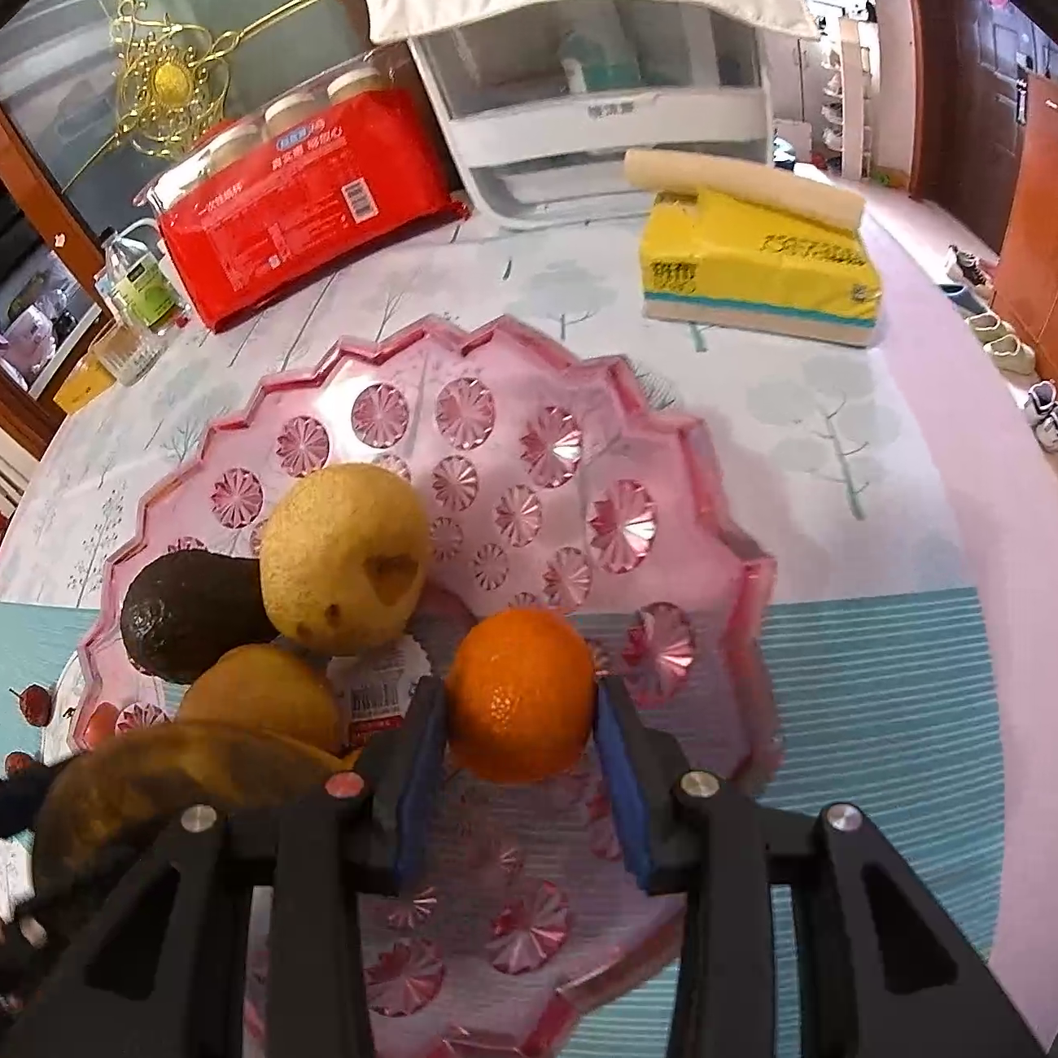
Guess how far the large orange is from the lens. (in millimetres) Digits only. 107
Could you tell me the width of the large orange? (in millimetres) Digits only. 33
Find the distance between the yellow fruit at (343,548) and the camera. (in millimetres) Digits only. 152
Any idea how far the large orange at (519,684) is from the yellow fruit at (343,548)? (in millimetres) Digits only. 78
